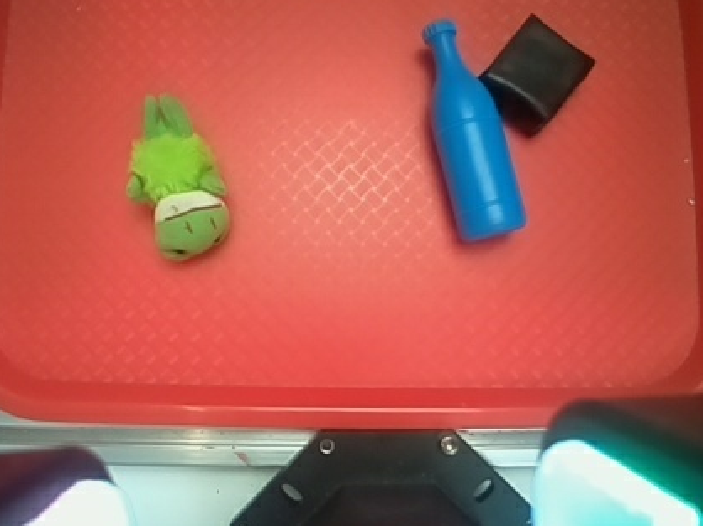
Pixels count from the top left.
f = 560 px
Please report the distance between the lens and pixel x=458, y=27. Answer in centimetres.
30.0 centimetres

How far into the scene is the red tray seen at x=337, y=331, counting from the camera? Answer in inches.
11.1 inches

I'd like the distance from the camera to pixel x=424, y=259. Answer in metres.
0.288 metres

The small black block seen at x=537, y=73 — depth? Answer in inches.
10.5 inches

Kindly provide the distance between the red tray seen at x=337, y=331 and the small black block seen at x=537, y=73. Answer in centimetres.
15.9 centimetres

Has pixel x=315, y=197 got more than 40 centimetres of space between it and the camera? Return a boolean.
false

